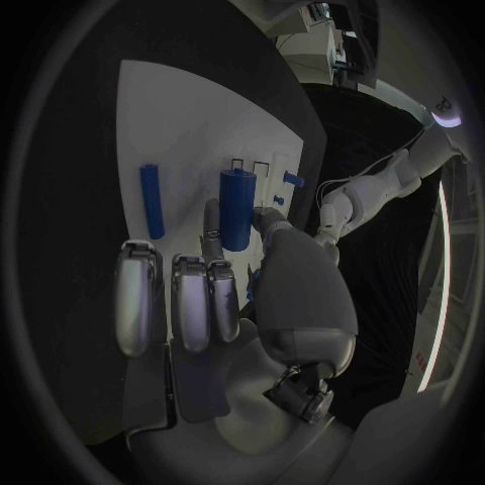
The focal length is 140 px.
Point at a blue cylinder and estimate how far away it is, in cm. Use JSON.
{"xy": [149, 174], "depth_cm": 8.5}
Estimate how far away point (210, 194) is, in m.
0.16
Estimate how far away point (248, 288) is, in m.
0.34
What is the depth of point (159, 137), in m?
0.09
